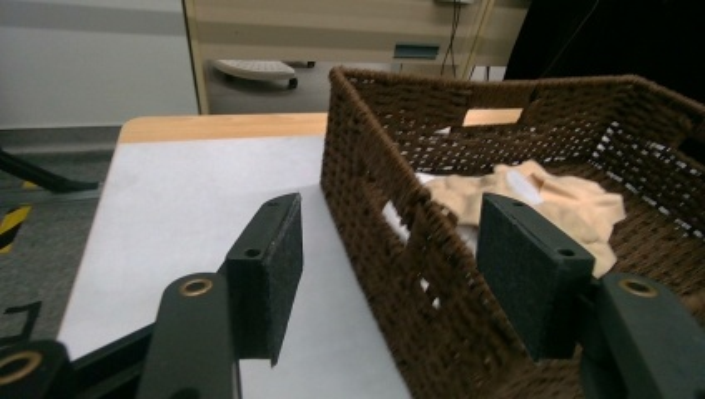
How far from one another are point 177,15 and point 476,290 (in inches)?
55.50

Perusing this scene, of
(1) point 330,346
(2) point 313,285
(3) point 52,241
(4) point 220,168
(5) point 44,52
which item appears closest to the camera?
(1) point 330,346

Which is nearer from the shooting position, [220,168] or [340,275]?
[340,275]

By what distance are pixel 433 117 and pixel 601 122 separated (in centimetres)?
24.6

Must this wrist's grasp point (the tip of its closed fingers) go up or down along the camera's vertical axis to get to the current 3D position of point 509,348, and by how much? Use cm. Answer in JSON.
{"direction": "down", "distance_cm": 5.2}

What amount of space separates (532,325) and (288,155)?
1.204 ft

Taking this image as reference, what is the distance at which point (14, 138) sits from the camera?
129.9 centimetres

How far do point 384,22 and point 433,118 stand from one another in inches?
50.54

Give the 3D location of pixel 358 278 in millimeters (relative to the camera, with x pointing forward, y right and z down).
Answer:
(289, 4, 63)

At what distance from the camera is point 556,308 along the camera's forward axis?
7.1cm

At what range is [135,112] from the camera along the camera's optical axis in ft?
4.543

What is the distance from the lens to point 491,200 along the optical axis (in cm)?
9.6

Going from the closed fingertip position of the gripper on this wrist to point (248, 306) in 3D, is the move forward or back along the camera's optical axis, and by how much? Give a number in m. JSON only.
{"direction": "back", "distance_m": 0.041}

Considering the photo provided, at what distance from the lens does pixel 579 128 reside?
0.446 m

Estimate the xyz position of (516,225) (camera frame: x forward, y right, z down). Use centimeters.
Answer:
(8.4, 3.8, 0.6)

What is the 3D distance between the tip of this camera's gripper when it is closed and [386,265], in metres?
0.133

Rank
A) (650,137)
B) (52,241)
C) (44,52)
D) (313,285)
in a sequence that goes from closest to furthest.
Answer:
(313,285) < (650,137) < (52,241) < (44,52)

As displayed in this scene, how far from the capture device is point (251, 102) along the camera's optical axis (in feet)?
5.917

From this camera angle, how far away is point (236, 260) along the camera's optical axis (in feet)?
0.231

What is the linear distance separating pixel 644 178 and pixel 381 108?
336mm

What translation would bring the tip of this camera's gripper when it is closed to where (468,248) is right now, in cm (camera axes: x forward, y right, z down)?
(4.9, 4.2, 1.5)

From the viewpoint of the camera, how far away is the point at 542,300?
7.3cm

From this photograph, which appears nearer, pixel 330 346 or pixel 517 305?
pixel 517 305

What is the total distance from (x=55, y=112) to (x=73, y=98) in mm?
88

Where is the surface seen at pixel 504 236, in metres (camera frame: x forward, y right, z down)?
(0.088, 0.037, 0.009)

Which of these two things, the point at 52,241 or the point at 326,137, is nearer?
the point at 326,137

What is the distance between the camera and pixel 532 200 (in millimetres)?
371
